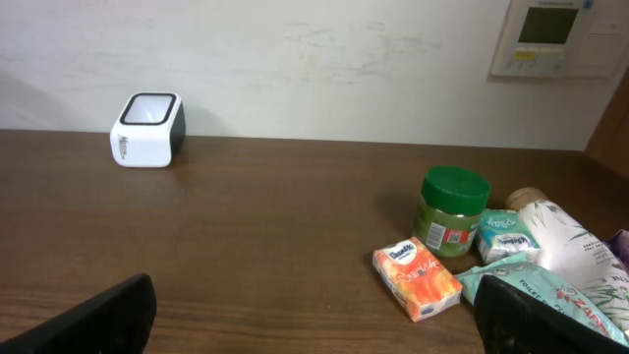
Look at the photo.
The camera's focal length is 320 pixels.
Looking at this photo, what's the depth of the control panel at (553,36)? 52.3 centimetres
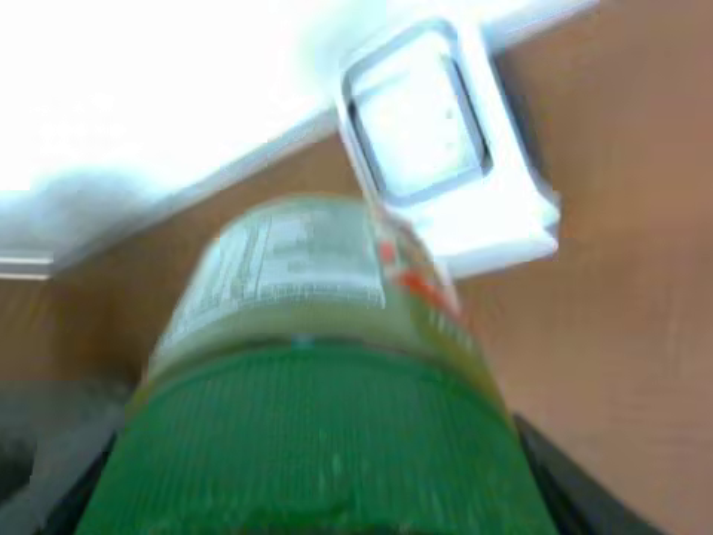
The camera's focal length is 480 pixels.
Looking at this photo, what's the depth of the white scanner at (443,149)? 26.9 centimetres
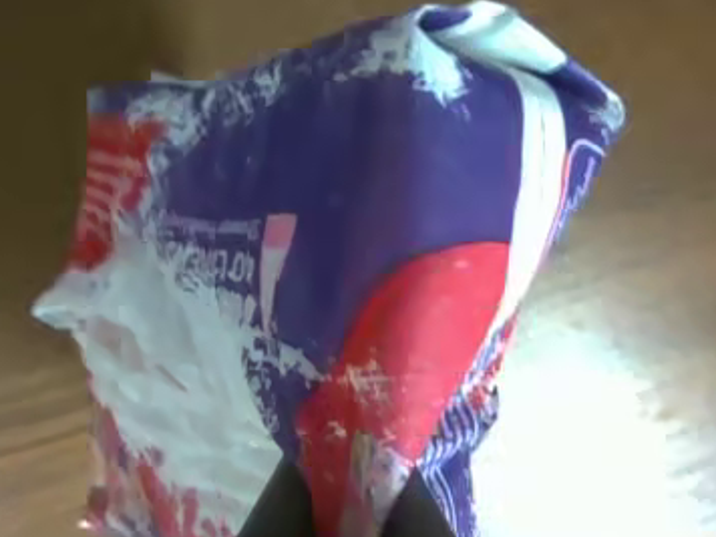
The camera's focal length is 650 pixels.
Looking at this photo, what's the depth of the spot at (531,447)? 29.0 centimetres
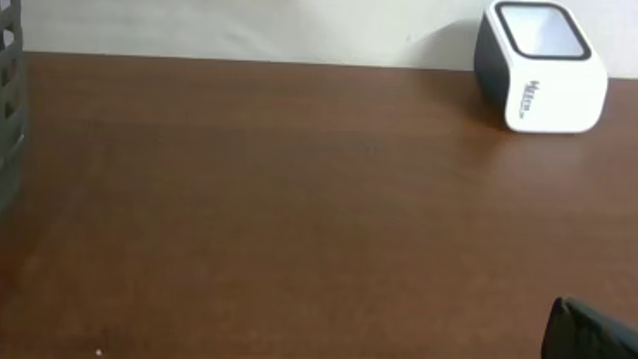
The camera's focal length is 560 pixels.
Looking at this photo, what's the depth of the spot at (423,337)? 31.4 centimetres
